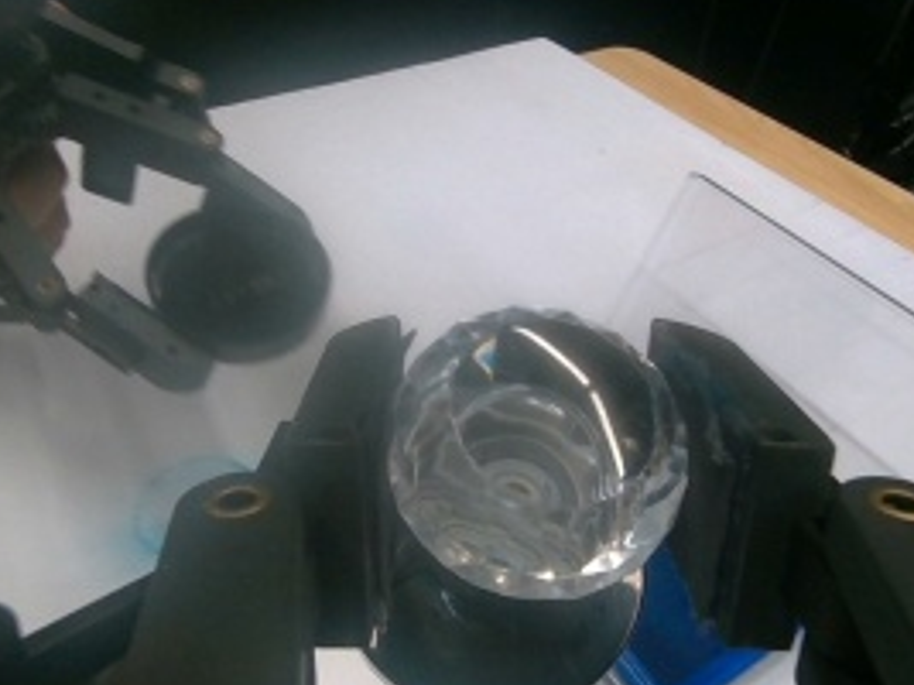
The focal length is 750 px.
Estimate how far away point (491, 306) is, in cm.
36.1
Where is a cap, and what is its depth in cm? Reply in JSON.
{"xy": [241, 285], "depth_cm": 22.1}
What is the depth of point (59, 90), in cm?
22.1
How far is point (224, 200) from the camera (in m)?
0.240
